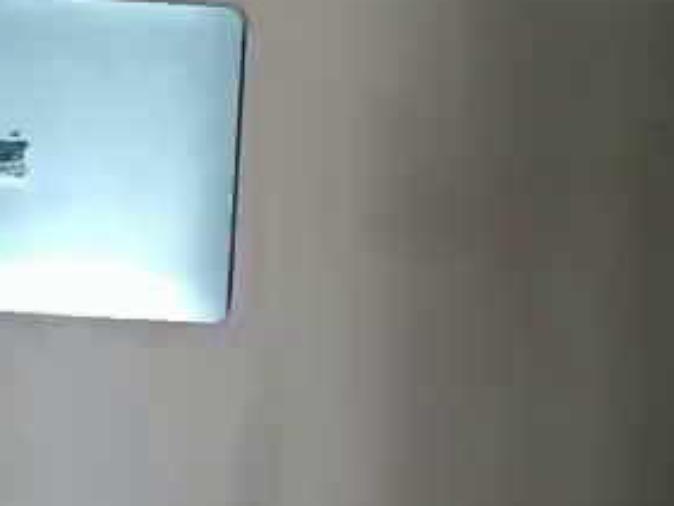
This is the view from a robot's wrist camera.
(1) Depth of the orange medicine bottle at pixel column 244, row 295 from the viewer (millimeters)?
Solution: Not in this picture.
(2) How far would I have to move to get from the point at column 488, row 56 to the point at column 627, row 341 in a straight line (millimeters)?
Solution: 220 mm.
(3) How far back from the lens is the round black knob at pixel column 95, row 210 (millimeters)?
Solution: Can't see any round black knob.
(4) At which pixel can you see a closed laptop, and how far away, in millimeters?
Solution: column 15, row 149, 615 mm
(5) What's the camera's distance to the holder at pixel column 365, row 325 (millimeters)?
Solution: Holder not found.
